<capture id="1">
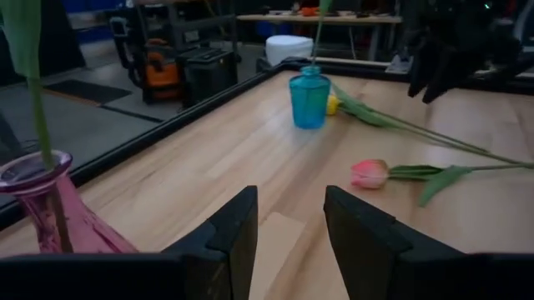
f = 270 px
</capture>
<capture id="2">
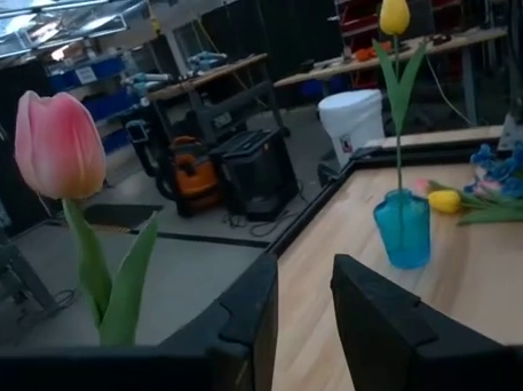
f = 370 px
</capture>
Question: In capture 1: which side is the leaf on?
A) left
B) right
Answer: B) right

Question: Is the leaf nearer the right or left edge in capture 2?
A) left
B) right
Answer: A) left

